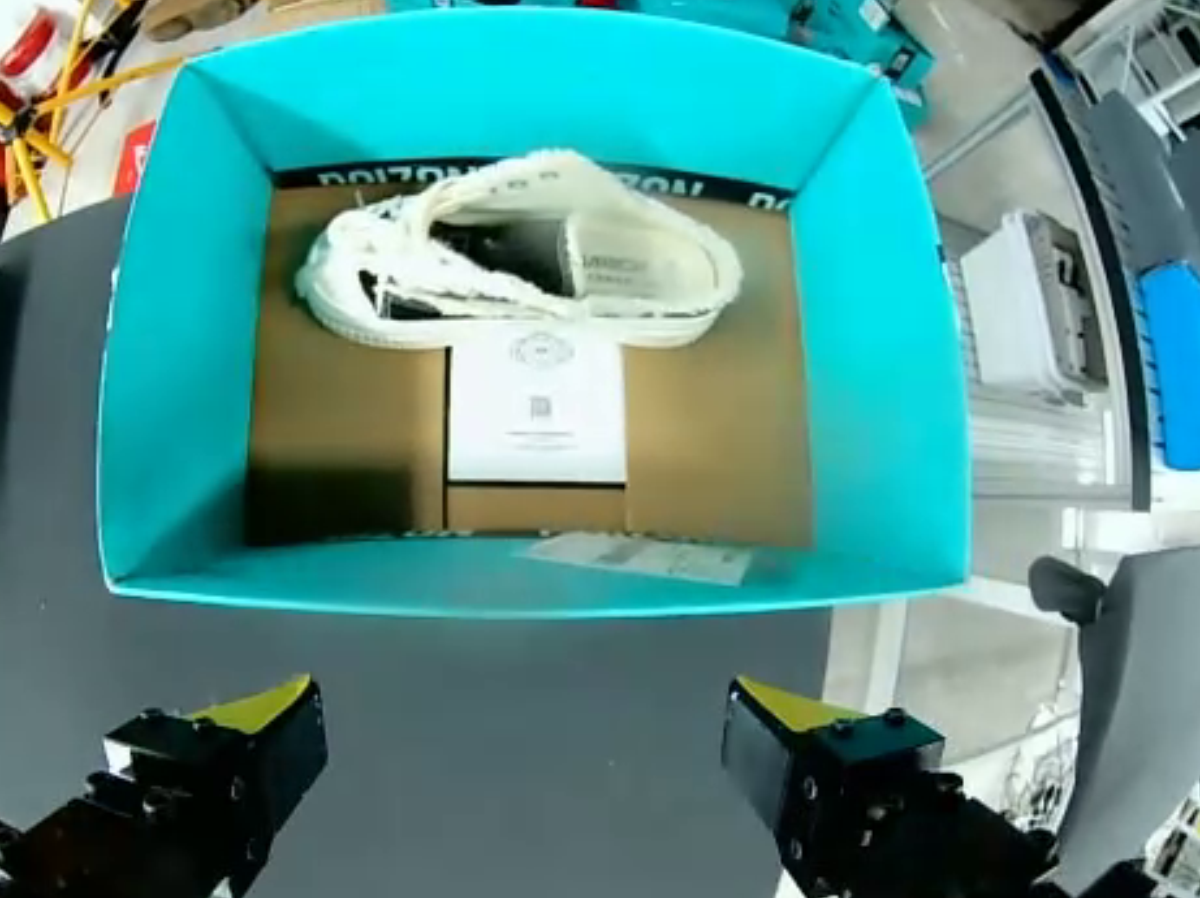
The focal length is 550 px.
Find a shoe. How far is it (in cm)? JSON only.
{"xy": [540, 238], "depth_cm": 29.6}
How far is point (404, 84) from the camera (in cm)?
23.9
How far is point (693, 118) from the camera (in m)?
0.261
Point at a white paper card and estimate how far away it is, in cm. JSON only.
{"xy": [534, 394], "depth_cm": 34.4}
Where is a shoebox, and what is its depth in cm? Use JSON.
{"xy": [274, 477], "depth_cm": 33.9}
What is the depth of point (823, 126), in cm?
24.4
